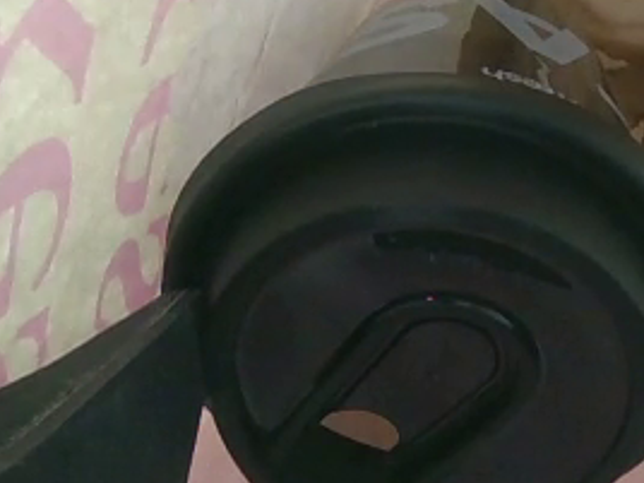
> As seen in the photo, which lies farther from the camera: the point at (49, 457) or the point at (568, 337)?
It's the point at (568, 337).
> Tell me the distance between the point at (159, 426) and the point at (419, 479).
Close to 4.7 centimetres.
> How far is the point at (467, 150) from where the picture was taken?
Estimated at 13.2 centimetres.
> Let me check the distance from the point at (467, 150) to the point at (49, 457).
Looks like 6.8 centimetres.
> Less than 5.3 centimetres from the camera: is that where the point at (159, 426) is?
no
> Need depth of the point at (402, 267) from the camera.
Maybe 13.4 centimetres.
